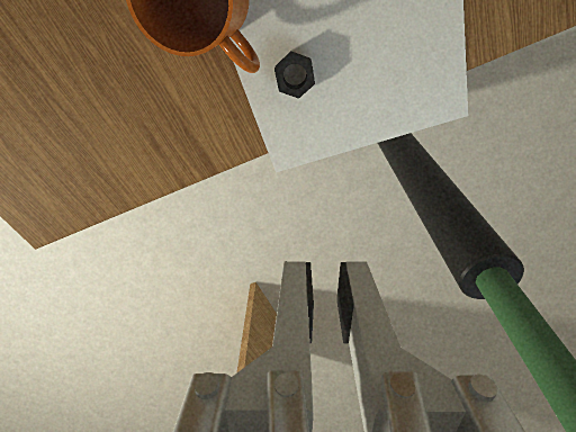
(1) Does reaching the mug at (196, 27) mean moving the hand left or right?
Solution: Left.
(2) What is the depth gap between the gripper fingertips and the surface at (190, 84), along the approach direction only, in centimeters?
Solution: Approximately 31.7 cm.
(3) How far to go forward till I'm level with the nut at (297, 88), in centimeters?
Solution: Approximately 29.8 cm.
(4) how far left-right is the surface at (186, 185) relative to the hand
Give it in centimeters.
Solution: 14.7 cm left.
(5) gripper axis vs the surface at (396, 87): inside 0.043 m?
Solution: No.
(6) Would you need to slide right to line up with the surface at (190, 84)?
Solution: No.
